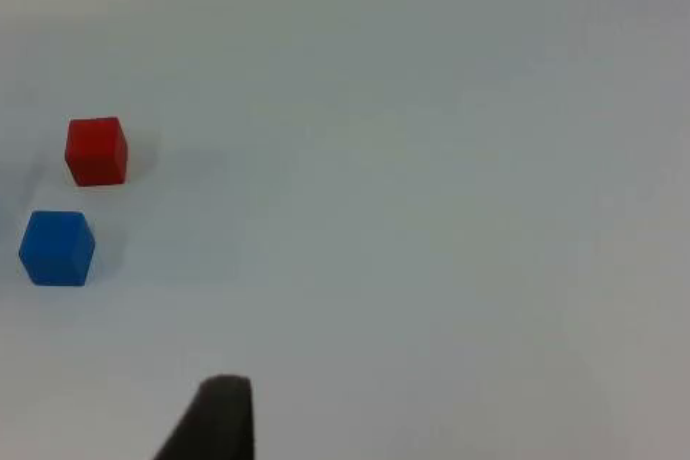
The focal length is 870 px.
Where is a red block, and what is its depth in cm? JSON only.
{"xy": [95, 150], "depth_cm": 50.6}
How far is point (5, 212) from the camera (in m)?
0.516
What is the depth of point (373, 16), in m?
0.611
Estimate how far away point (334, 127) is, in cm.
54.4
